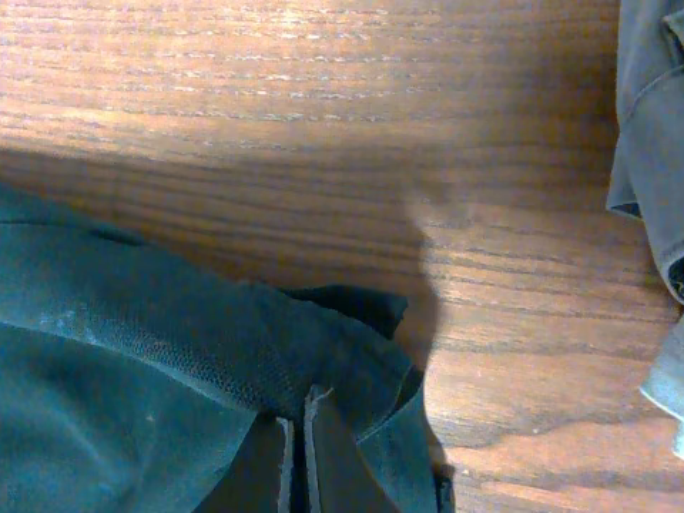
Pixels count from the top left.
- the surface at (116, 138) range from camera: 19.1 cm
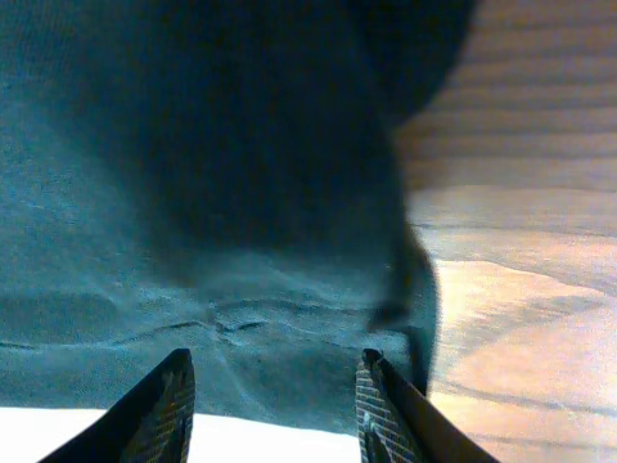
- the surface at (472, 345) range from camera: 12.6 cm
